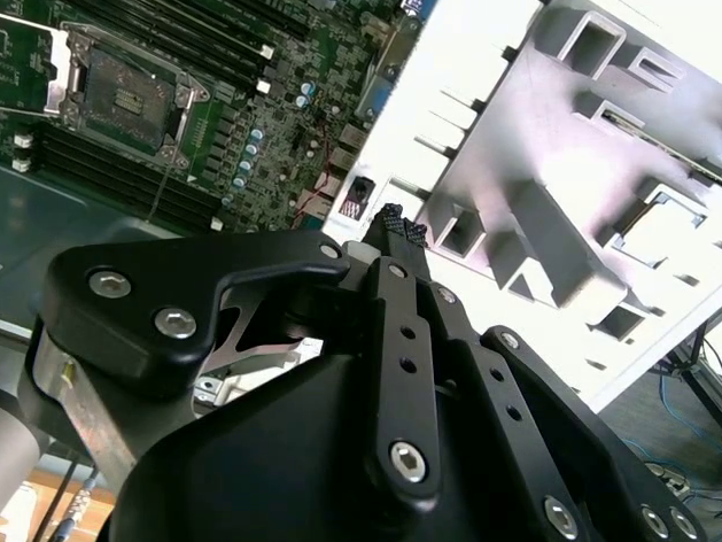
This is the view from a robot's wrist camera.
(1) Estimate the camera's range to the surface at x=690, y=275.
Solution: The surface at x=690, y=275 sits about 40.7 cm away.
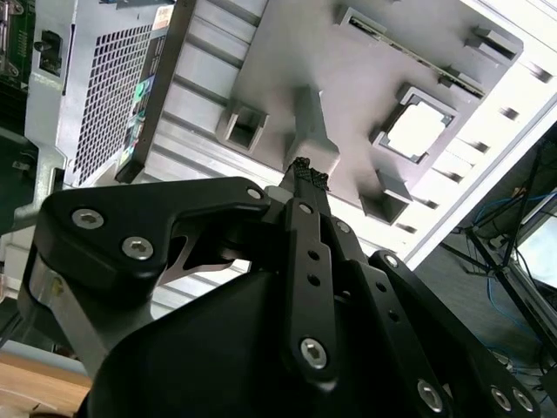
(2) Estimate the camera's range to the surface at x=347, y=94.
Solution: The surface at x=347, y=94 sits about 32.8 cm away.
